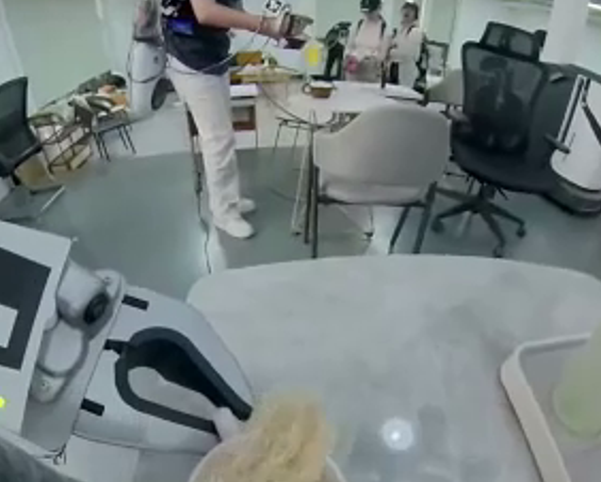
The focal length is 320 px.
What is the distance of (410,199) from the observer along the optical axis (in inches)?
49.18

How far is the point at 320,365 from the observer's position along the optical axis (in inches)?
11.29

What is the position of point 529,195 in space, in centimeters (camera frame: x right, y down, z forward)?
(179.1, -43.7, 238.0)

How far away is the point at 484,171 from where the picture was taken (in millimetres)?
1583

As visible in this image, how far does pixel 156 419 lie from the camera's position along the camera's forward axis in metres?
0.143

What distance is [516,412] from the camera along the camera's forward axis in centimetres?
24.6

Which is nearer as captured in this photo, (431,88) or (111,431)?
(111,431)

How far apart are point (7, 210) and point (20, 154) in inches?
24.45

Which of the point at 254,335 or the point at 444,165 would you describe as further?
the point at 444,165

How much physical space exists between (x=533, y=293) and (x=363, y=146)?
709 mm

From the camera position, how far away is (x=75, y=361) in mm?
125

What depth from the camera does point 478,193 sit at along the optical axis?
75.95 inches

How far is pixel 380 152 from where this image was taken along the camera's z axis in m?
1.008

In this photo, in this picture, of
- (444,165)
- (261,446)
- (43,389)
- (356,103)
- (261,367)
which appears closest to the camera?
(261,446)

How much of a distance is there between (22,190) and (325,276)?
310.7cm

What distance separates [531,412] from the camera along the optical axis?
22.9cm

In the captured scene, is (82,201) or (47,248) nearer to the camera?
(47,248)

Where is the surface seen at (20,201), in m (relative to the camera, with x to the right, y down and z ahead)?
(-2.241, -0.460, 2.133)

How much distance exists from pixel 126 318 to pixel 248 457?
0.118m

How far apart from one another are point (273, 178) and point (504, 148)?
1454 mm

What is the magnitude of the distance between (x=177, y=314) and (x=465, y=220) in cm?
212.5

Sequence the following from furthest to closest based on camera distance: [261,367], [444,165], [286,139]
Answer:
[286,139], [444,165], [261,367]

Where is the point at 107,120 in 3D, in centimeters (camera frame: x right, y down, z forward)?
(-200.3, -139.9, 316.6)
